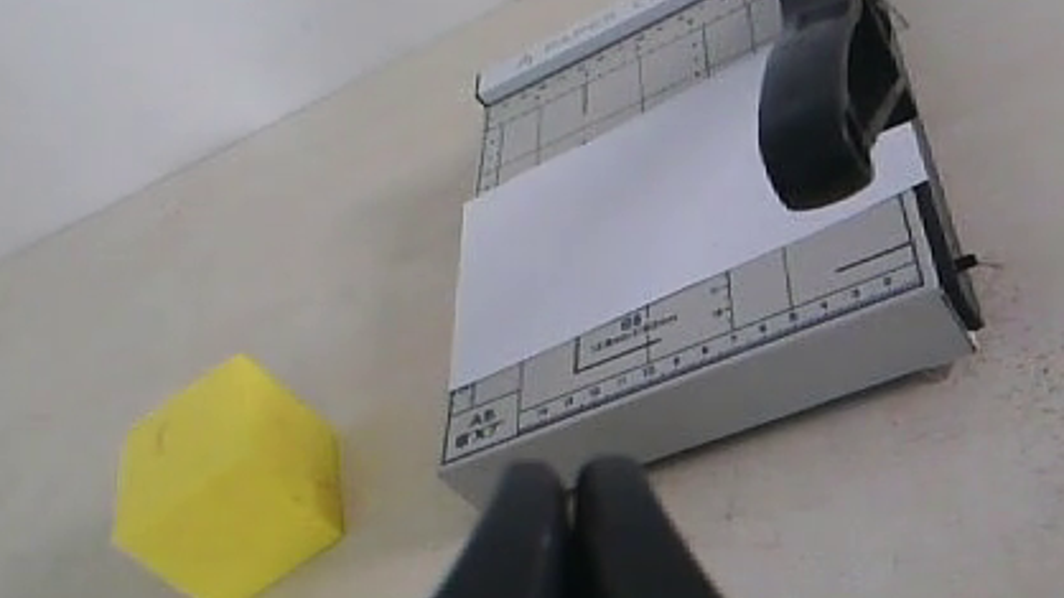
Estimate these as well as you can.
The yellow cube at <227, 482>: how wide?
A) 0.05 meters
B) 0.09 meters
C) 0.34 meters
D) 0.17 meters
B
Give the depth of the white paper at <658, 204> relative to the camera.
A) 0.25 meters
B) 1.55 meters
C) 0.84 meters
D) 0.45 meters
D
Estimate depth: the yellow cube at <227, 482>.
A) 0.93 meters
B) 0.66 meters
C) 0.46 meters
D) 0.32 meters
C
